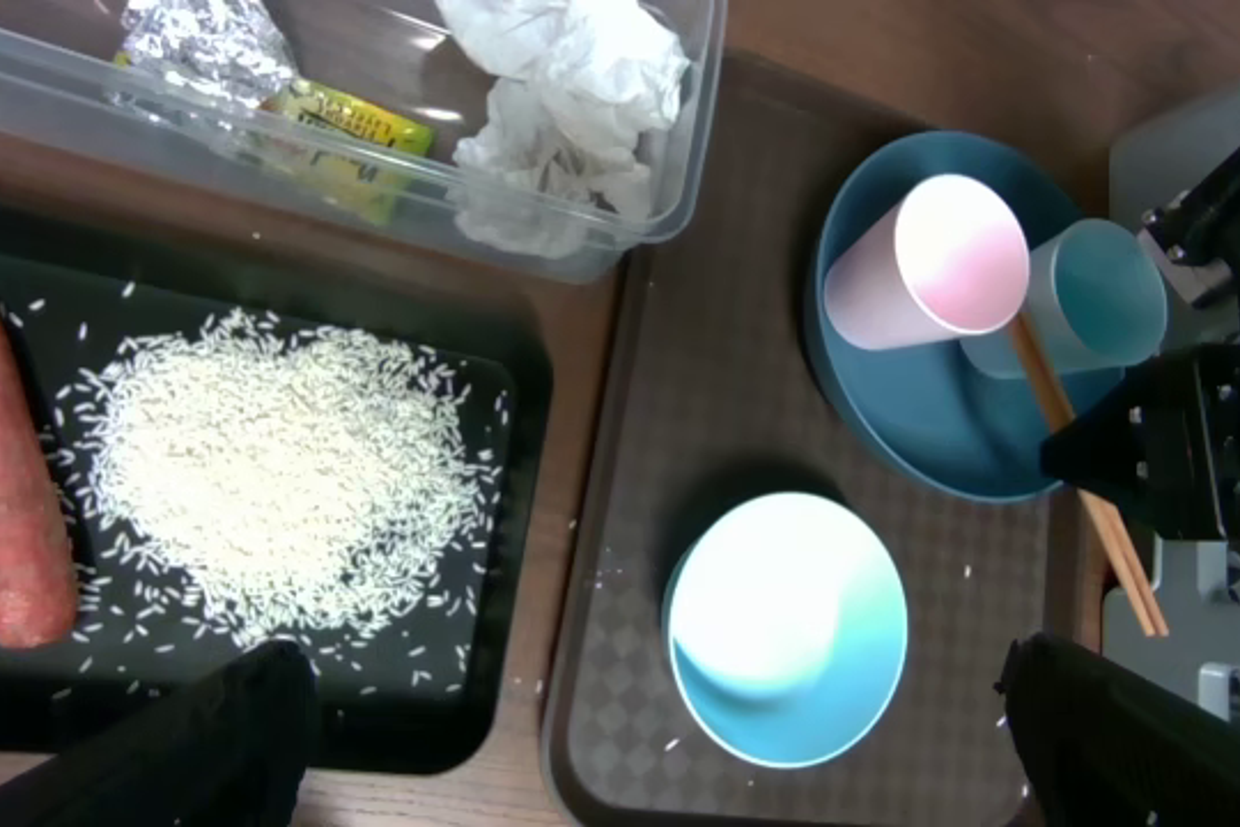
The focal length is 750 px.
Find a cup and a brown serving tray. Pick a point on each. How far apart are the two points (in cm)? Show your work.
Cup: at (928, 279), depth ≈ 36.4 cm
Brown serving tray: at (724, 433), depth ≈ 38.6 cm
Offset in the image plane ≈ 12.4 cm
Depth offset = 38.6 - 36.4 = 2.2 cm
Distance = sqrt(offset in the image plane^2 + depth offset^2) = sqrt(12.4^2 + 2.2^2) = 12.6 cm
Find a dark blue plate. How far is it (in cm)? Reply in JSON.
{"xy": [954, 426], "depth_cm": 42.9}
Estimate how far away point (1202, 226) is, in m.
0.266
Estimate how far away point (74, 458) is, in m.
0.294
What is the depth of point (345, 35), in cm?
35.5
